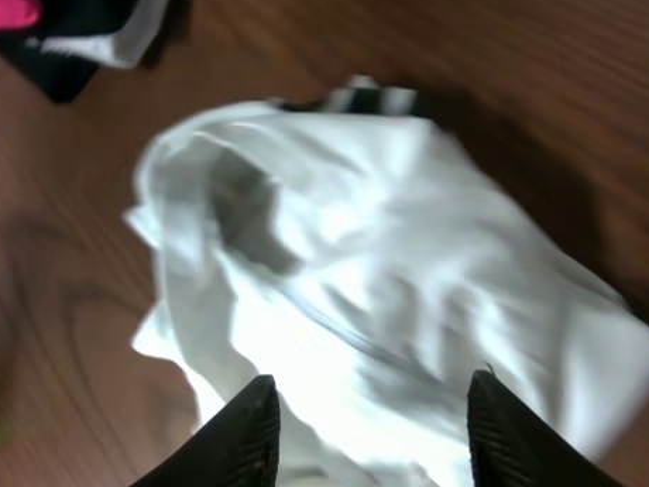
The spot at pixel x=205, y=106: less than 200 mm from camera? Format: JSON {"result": false}
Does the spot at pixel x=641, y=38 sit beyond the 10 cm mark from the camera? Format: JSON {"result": true}
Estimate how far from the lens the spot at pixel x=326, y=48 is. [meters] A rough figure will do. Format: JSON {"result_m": 0.29}
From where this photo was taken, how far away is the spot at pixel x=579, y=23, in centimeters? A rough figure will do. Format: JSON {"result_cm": 23}
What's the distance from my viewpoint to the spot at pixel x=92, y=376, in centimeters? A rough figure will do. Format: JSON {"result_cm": 32}
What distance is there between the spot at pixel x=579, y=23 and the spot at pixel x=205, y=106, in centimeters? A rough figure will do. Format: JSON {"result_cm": 24}
